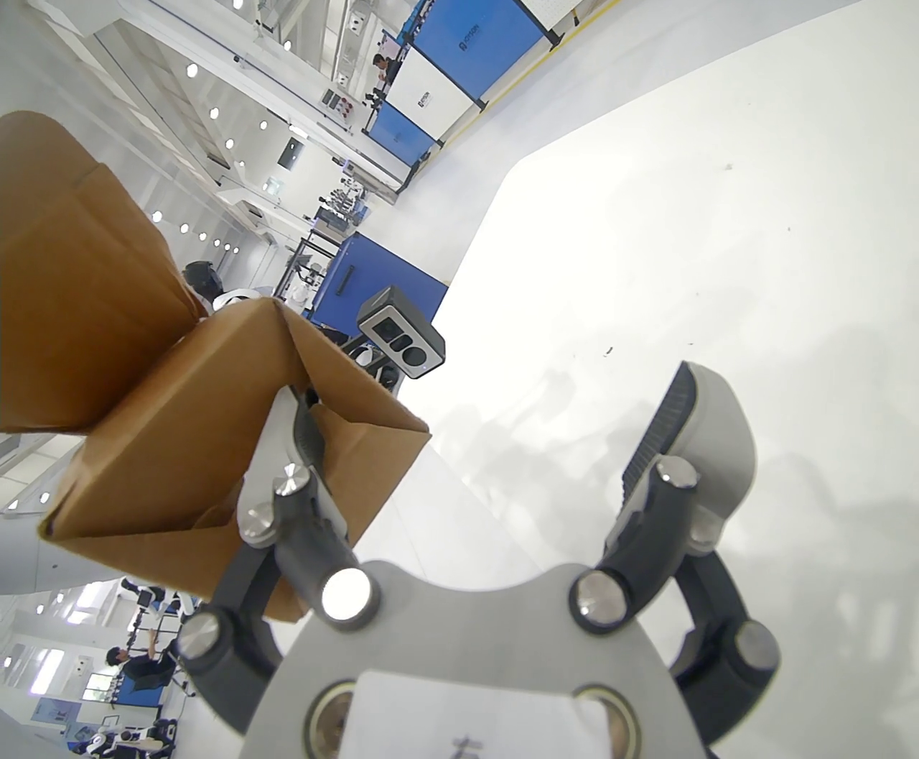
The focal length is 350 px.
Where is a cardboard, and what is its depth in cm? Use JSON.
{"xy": [170, 396], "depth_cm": 11.2}
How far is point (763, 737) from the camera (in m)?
0.160
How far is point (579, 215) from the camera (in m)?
0.489
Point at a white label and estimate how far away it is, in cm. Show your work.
Location: (406, 718)
Edge pixels: (348, 714), (605, 714)
Size in pixels = 605 − 348 = 257 px
True size ≈ 3.4 cm
Distance from the camera = focal length × true size ÷ size in pixels = 350 × 3.4 ÷ 257 = 4.6 cm
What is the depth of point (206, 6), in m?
3.420
